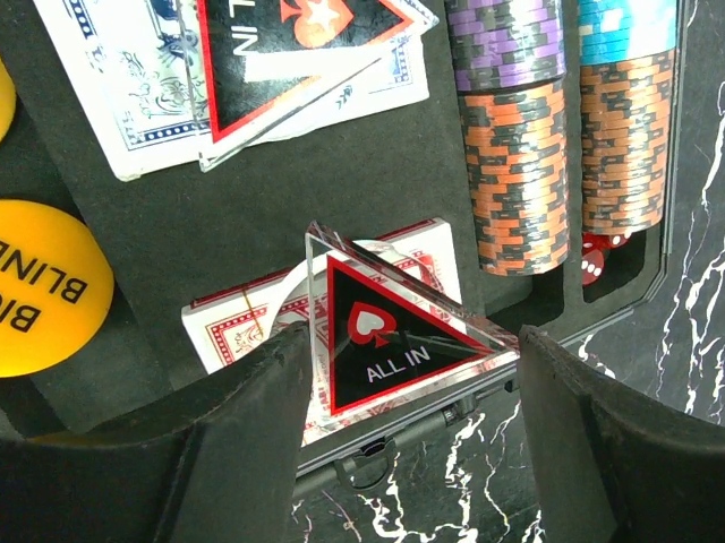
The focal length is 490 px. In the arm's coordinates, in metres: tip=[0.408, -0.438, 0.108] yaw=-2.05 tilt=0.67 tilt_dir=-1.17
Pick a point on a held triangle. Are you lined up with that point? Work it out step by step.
Held triangle: pixel (386, 333)
Spot straight below the gripper: (413, 334)
Offset right in the picture ≈ -0.010 m
Offset up in the picture ≈ 0.005 m
Picture right, in the arm's axes = (cos(yaw), sin(yaw)) = (cos(-2.05), sin(-2.05)) = (-0.461, -0.887)
Picture up, in the arm's axes = (-sin(yaw), cos(yaw)) = (0.887, -0.461)
Move = offset right × picture right + offset up × picture up = -0.010 × (-0.461, -0.887) + 0.005 × (0.887, -0.461) = (0.009, 0.007) m
Target = tip + move = (0.408, -0.438) + (0.009, 0.007) = (0.417, -0.431) m
Length of the move = √(0.009² + 0.007²) = 0.011 m
Lined up (within 0.02 m)? 0.011 < 0.02, so yes
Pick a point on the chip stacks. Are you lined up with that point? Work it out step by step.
Chip stacks: pixel (518, 170)
Spot straight below the gripper: (413, 334)
Offset right in the picture ≈ 0.046 m
Offset up in the picture ≈ 0.044 m
Picture right, in the arm's axes = (cos(yaw), sin(yaw)) = (cos(-2.05), sin(-2.05)) = (-0.461, -0.887)
Picture up, in the arm's axes = (-sin(yaw), cos(yaw)) = (0.887, -0.461)
Move = offset right × picture right + offset up × picture up = 0.046 × (-0.461, -0.887) + 0.044 × (0.887, -0.461) = (0.018, -0.061) m
Target = tip + move = (0.408, -0.438) + (0.018, -0.061) = (0.426, -0.499) m
Length of the move = √(0.018² + (-0.061)²) = 0.064 m
Lined up (within 0.02 m)? 0.064 ≥ 0.02, so no
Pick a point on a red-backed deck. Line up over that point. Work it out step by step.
Red-backed deck: pixel (233, 333)
Spot straight below the gripper: (413, 334)
Offset right in the picture ≈ -0.049 m
Offset up in the picture ≈ 0.001 m
Picture right, in the arm's axes = (cos(yaw), sin(yaw)) = (cos(-2.05), sin(-2.05)) = (-0.461, -0.887)
Picture up, in the arm's axes = (-sin(yaw), cos(yaw)) = (0.887, -0.461)
Move = offset right × picture right + offset up × picture up = -0.049 × (-0.461, -0.887) + 0.001 × (0.887, -0.461) = (0.023, 0.043) m
Target = tip + move = (0.408, -0.438) + (0.023, 0.043) = (0.431, -0.395) m
Length of the move = √(0.023² + 0.043²) = 0.049 m
Lined up already (within 0.02 m)? 0.049 ≥ 0.02, so no
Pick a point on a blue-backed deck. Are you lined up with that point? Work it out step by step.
Blue-backed deck: pixel (121, 102)
Spot straight below the gripper: (413, 334)
Offset right in the picture ≈ -0.067 m
Offset up in the picture ≈ 0.068 m
Picture right, in the arm's axes = (cos(yaw), sin(yaw)) = (cos(-2.05), sin(-2.05)) = (-0.461, -0.887)
Picture up, in the arm's axes = (-sin(yaw), cos(yaw)) = (0.887, -0.461)
Move = offset right × picture right + offset up × picture up = -0.067 × (-0.461, -0.887) + 0.068 × (0.887, -0.461) = (0.091, 0.028) m
Target = tip + move = (0.408, -0.438) + (0.091, 0.028) = (0.499, -0.410) m
Length of the move = √(0.091² + 0.028²) = 0.095 m
Lined up (within 0.02 m)? 0.095 ≥ 0.02, so no
